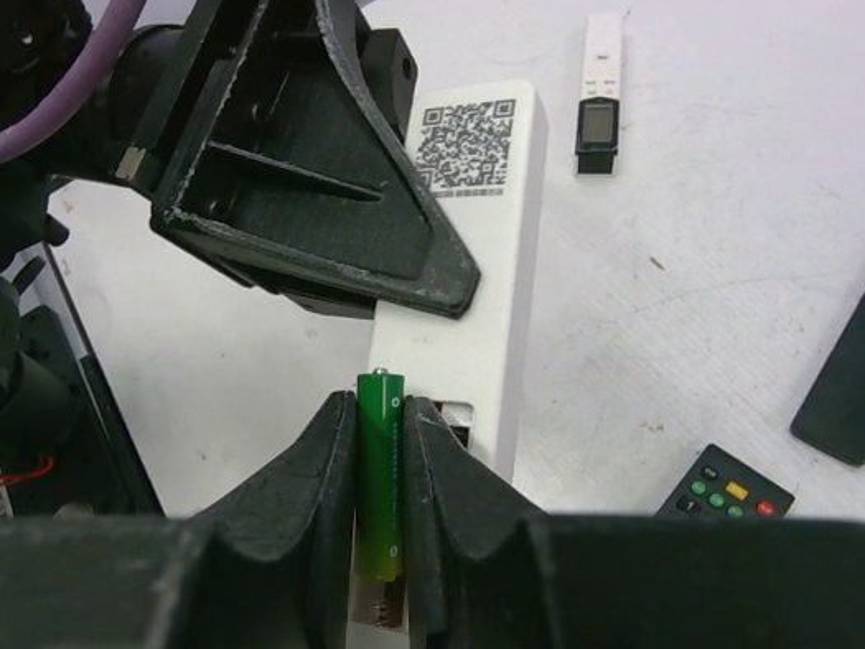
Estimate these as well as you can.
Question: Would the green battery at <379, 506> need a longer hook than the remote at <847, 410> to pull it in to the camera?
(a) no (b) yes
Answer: a

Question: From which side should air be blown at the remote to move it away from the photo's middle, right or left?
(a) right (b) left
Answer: b

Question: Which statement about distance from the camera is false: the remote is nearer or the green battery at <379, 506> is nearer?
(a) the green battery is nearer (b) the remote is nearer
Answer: b

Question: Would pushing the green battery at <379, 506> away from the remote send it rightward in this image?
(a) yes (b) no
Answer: b

